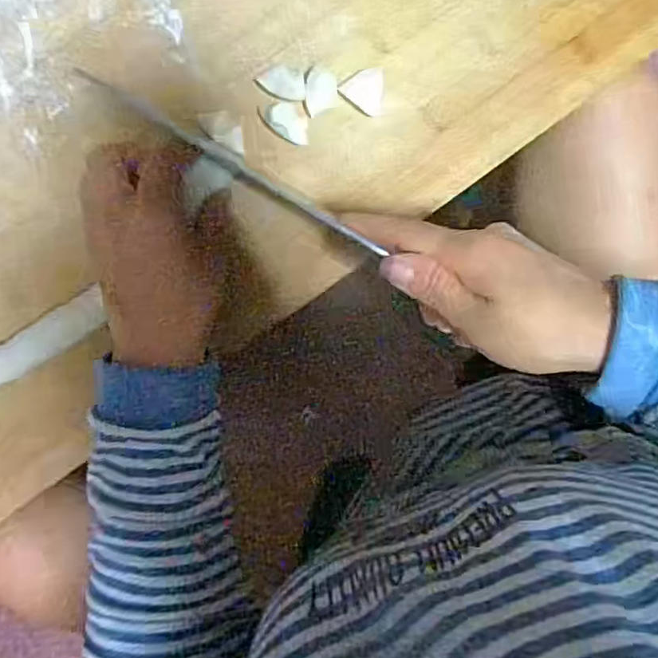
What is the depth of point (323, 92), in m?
0.421
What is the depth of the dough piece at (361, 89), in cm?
42.7
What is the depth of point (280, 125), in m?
0.415
